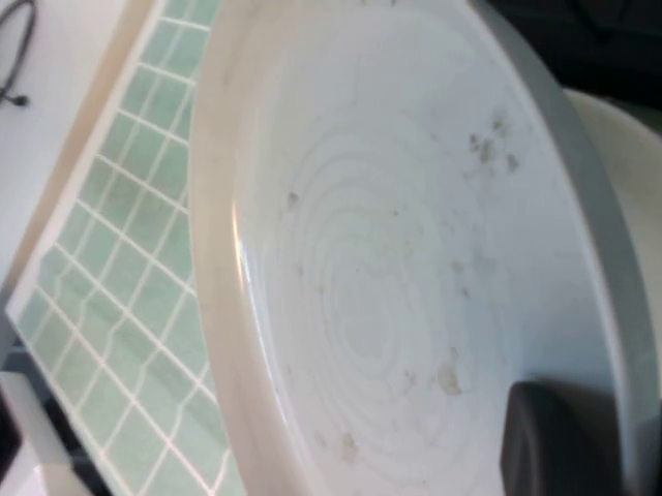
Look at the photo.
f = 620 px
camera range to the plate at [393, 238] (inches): 7.0
